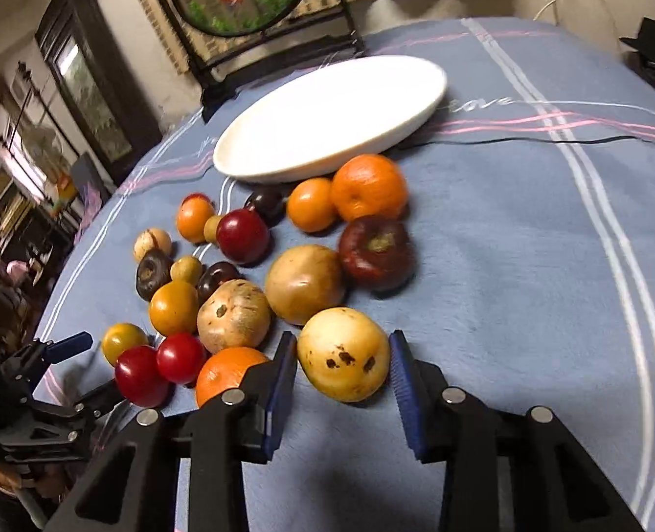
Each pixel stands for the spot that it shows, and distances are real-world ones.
The distance separating pixel (513, 150) and pixel (555, 46) is roughly 33.2 cm.
Comparing pixel (332, 239) and pixel (167, 427), the smaller distance from the camera belongs to pixel (167, 427).
Pixel (195, 247) sits 25.7 cm from the camera.
Pixel (413, 218) is at a depth of 18.0 cm.
Pixel (357, 81) sits 33.8 cm from the camera.
